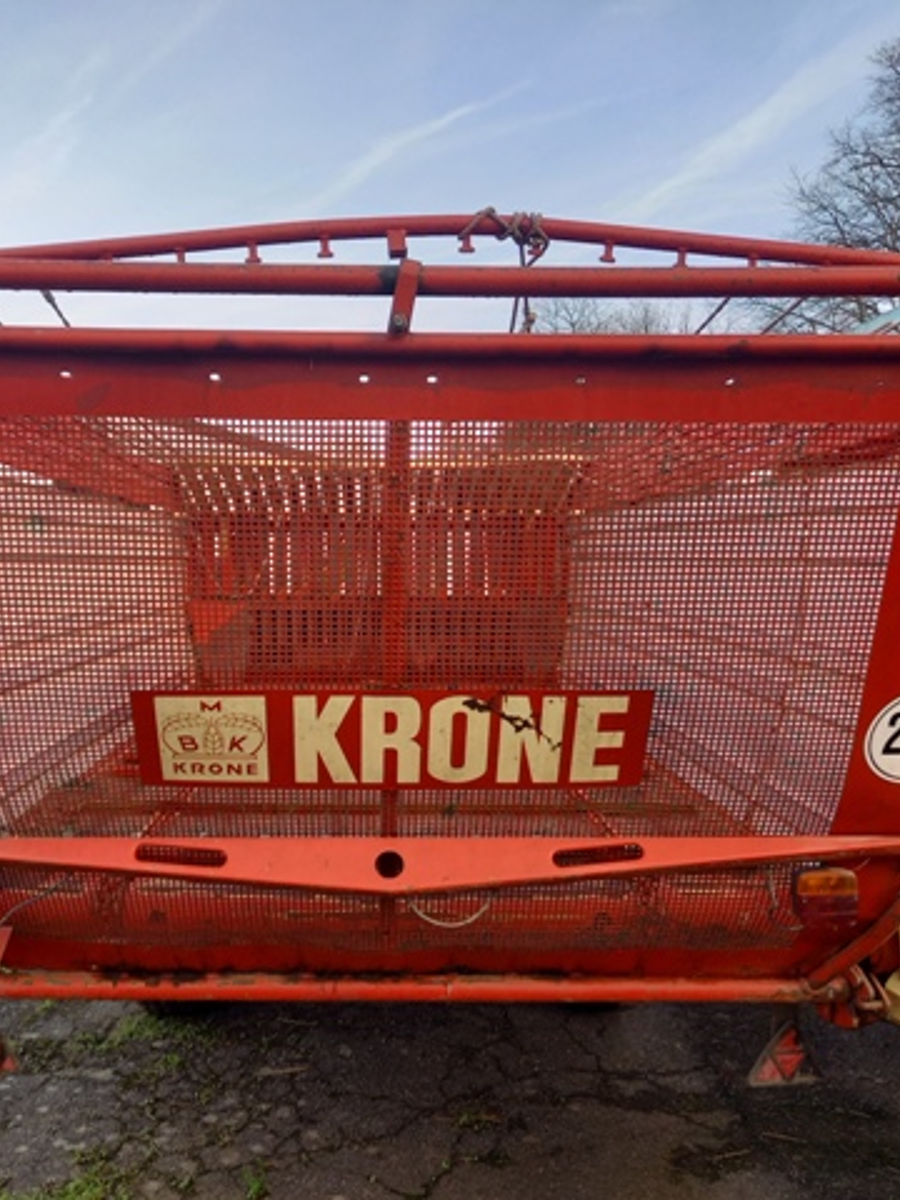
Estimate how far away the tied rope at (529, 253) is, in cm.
220.0
